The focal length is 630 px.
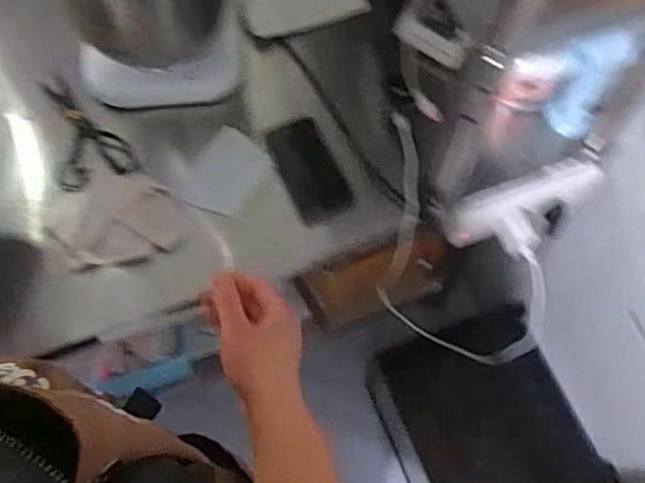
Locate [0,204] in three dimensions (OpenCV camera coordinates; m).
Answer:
(-0.432, -0.050, 0.842)

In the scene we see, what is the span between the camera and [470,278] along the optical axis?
1.33m

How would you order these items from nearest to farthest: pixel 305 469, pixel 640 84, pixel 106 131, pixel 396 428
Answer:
1. pixel 305 469
2. pixel 640 84
3. pixel 106 131
4. pixel 396 428

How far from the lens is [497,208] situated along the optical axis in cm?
83.0

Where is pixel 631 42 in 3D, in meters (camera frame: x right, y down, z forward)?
(0.370, -0.238, 0.750)

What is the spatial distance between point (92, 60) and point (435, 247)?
77.2cm

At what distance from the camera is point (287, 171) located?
878mm

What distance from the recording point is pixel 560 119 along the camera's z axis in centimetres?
88.8

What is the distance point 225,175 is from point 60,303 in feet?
0.90

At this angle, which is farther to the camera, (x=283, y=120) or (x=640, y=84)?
(x=283, y=120)

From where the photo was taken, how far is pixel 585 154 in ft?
2.89

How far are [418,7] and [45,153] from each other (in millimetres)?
559

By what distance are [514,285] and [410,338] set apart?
239 mm

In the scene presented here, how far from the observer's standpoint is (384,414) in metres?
1.32

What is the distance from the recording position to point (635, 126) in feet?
2.71

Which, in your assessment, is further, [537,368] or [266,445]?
[537,368]

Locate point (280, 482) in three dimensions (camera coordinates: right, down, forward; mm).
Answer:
(-31, 174, 453)

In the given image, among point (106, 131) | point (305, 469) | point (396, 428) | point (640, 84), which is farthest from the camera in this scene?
point (396, 428)

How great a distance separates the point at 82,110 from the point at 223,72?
0.21 m

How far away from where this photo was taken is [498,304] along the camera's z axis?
131.0 cm

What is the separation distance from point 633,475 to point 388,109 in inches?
30.39

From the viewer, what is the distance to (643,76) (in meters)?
0.78

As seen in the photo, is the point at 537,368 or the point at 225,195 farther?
the point at 537,368
